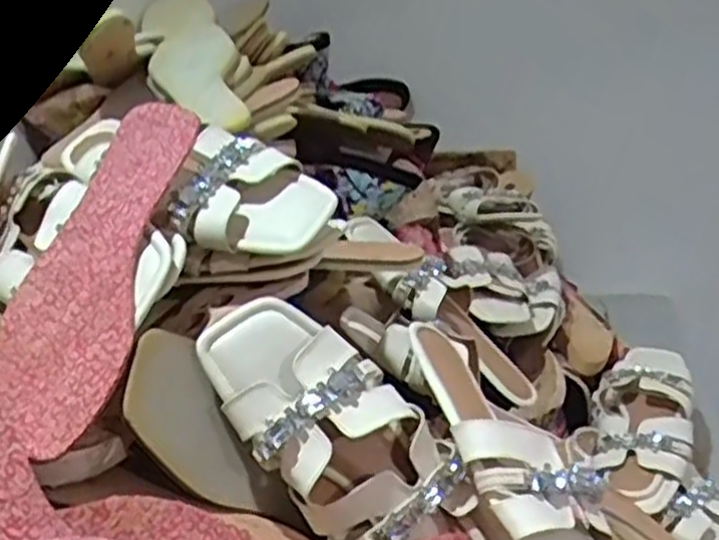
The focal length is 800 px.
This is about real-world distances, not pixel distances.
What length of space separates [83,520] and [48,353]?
3.93 inches

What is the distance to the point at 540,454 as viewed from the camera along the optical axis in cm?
51.3

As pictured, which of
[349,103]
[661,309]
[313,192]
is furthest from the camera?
[661,309]

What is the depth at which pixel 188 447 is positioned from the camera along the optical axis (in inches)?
19.65

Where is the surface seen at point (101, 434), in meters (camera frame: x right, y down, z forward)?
(-0.155, 0.099, 0.490)

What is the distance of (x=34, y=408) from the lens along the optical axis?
1.524 ft

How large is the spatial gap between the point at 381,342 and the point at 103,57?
36.3 cm

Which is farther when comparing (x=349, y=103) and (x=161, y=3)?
(x=349, y=103)

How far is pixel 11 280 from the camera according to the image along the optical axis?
0.523 metres

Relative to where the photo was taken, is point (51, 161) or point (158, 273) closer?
point (158, 273)

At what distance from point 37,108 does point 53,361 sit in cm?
33.1

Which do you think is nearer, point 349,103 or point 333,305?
point 333,305

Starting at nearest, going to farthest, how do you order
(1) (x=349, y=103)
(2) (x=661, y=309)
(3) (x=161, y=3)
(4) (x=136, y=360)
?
1. (4) (x=136, y=360)
2. (3) (x=161, y=3)
3. (1) (x=349, y=103)
4. (2) (x=661, y=309)

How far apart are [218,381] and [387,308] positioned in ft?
0.970

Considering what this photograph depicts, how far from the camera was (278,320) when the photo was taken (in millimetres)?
524

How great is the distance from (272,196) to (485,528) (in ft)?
0.892

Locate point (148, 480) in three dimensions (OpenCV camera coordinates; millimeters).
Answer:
(-135, 135, 521)

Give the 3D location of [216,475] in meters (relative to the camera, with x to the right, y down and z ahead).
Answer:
(-0.091, 0.130, 0.512)

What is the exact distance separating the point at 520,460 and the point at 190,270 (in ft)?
0.849

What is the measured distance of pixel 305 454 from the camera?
0.478 metres

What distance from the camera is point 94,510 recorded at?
44.9 cm

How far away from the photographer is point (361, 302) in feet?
2.581

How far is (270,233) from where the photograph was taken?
1.733 ft
